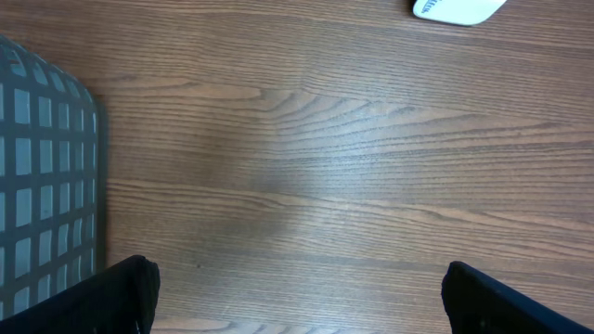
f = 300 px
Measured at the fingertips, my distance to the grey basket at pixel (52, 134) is 0.249 m.
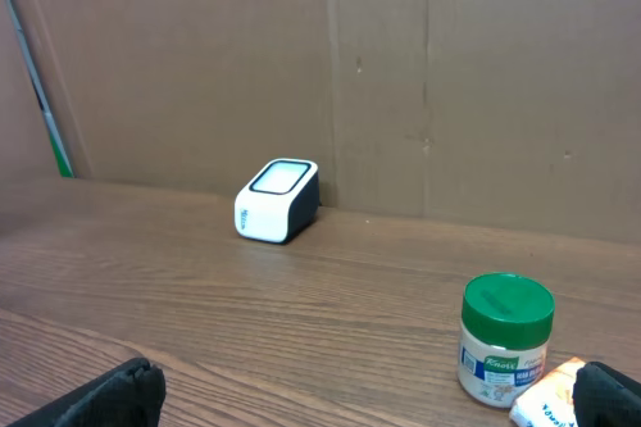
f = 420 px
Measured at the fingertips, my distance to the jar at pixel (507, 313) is 0.218 m.
